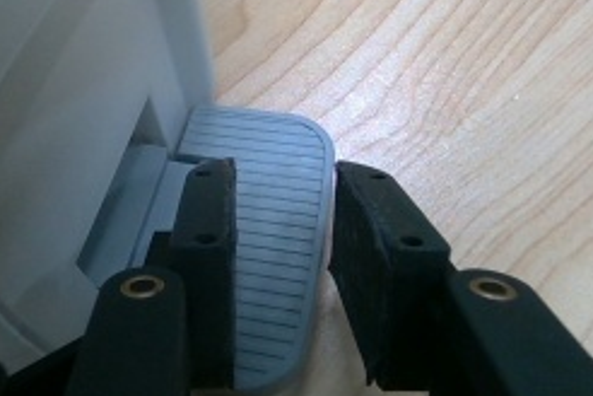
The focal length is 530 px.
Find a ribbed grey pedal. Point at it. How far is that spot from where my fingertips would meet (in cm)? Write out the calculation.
Where the fingertips would meet: pixel (278, 213), depth ≈ 11.4 cm
Ribbed grey pedal: pixel (278, 146), depth ≈ 11.7 cm
Ahead = object depth - fingertip depth = 11.7 - 11.4 = 0.3 cm
Right of the fingertips ≈ 0.0 cm
Down from the fingertips ≈ -1.5 cm
Distance = √(ahead² + right² + down²) = √(0.3² + 0.0² + (-1.5)²) = 1.5 cm
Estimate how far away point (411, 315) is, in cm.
7.3
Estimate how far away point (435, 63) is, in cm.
14.9
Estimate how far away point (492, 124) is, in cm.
13.5
